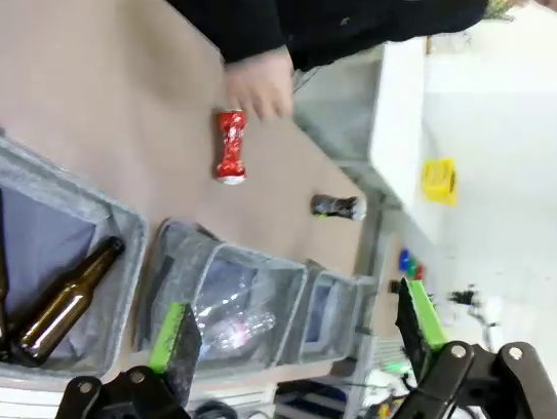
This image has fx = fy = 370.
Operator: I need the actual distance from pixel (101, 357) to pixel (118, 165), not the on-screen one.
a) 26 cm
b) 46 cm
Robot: a) 26 cm
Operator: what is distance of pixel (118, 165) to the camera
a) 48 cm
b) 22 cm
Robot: a) 48 cm
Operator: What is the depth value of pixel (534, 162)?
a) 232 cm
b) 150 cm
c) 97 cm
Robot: a) 232 cm
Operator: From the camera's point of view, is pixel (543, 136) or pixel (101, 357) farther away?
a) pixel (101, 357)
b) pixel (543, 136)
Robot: b) pixel (543, 136)
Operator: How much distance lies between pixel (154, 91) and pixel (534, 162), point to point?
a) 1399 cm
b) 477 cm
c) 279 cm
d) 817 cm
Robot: c) 279 cm
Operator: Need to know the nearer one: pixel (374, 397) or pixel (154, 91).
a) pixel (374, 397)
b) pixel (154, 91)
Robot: b) pixel (154, 91)
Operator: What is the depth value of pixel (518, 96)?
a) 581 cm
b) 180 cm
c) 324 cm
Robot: b) 180 cm
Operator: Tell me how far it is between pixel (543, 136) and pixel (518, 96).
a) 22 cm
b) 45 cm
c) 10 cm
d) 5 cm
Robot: b) 45 cm
